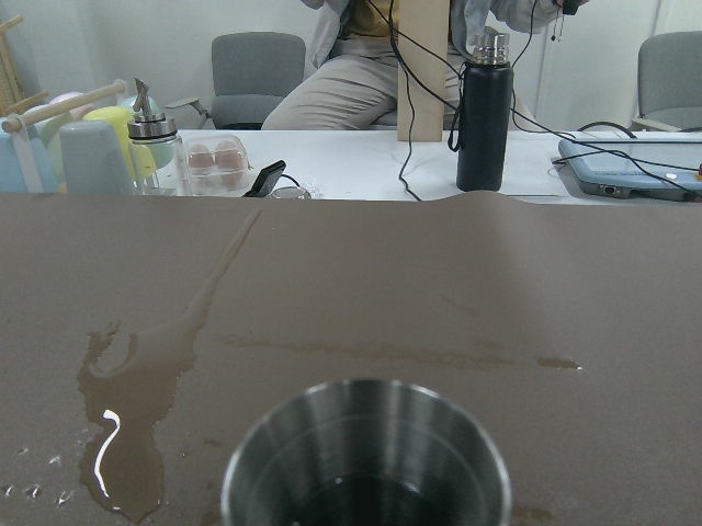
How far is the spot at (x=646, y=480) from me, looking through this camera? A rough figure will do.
0.22 metres
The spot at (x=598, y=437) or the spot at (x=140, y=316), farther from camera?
the spot at (x=140, y=316)
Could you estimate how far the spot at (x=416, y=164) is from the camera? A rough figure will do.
0.93 metres
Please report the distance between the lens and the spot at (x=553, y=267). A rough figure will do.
0.38 metres
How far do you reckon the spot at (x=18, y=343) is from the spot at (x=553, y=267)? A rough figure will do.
0.36 metres
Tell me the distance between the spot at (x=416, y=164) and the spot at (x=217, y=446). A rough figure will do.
0.76 metres
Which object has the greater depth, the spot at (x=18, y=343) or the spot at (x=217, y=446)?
the spot at (x=18, y=343)
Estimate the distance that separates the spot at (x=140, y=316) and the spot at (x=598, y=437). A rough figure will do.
0.28 metres
